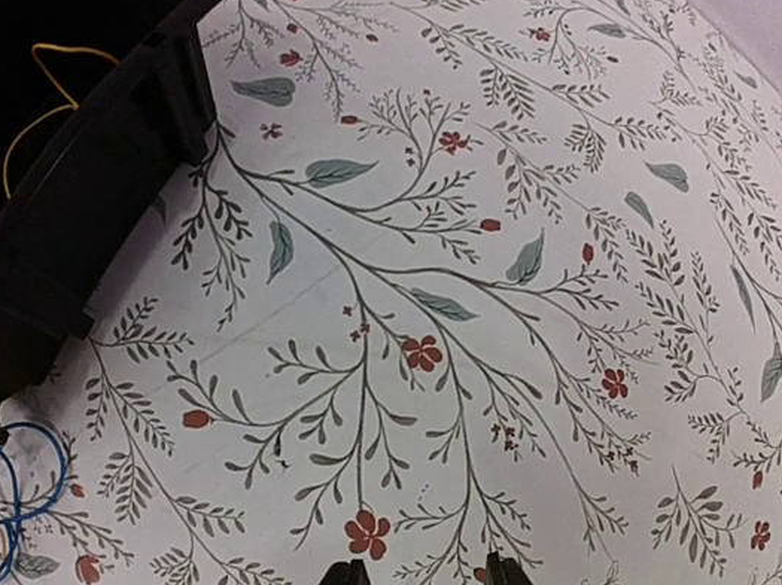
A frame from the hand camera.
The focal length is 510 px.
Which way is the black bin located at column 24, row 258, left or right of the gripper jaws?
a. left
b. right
a.
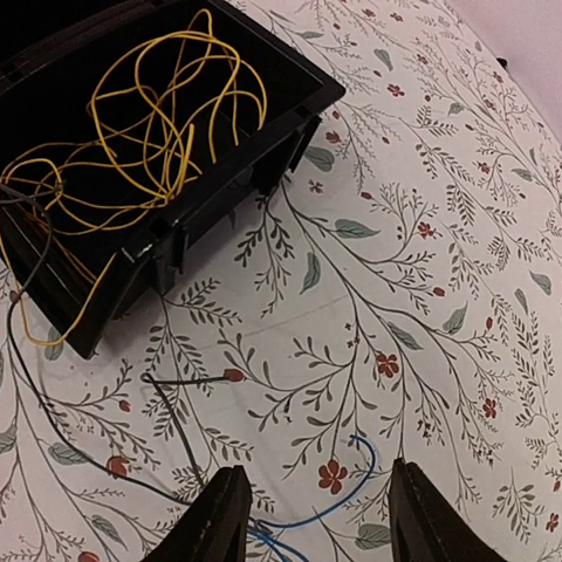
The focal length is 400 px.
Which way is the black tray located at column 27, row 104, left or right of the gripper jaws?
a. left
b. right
a.
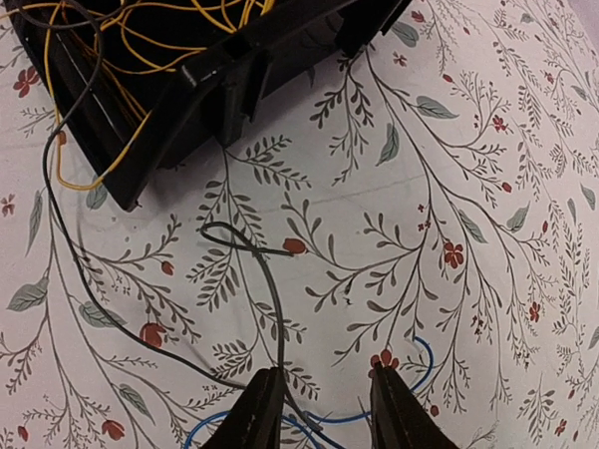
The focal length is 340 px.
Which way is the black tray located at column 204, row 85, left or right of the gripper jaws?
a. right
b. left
b.
